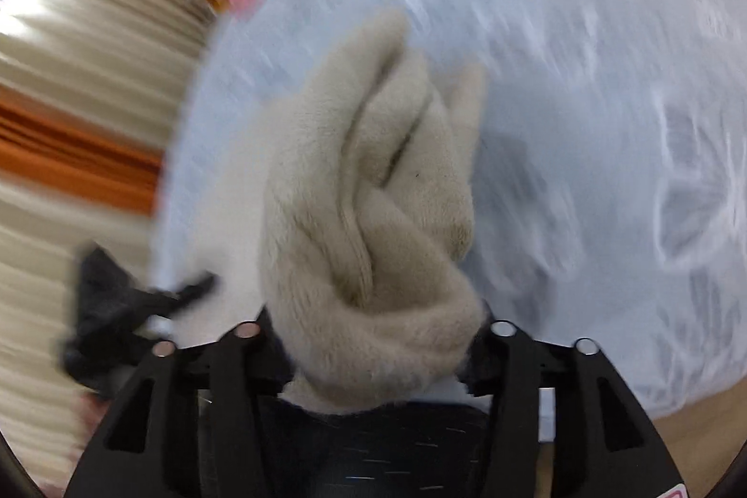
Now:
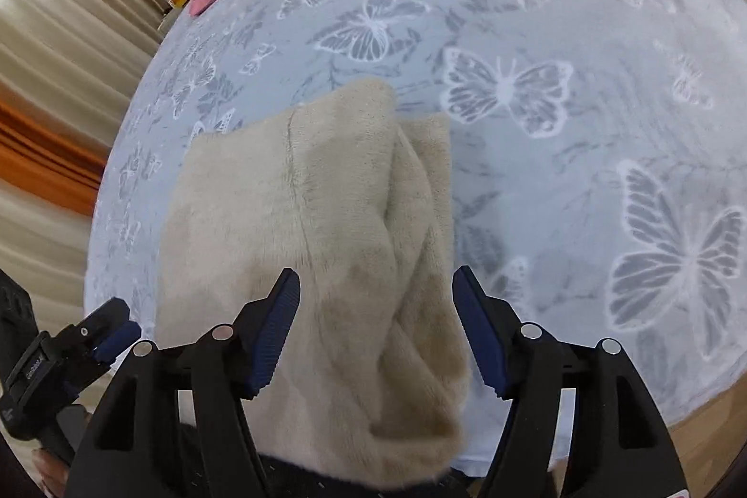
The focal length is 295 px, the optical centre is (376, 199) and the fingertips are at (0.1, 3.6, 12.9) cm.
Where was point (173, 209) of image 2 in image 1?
[224, 185]
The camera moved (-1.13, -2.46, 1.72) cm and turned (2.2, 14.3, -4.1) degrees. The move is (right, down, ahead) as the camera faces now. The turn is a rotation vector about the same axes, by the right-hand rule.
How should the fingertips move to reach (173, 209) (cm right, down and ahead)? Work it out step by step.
In image 1: (224, 185)
Lens distortion: too large to triangulate
Depth ≈ 22.8 cm
Right of the camera ≈ -18.9 cm
Down from the camera ≈ 0.9 cm
From the fingertips = (right, down, depth) - fingertips = (-18.9, 0.9, 22.8) - (0.1, 3.6, 12.9) = (-19.0, -2.7, 9.9) cm
If I closed now, would that point be between the fingertips? no
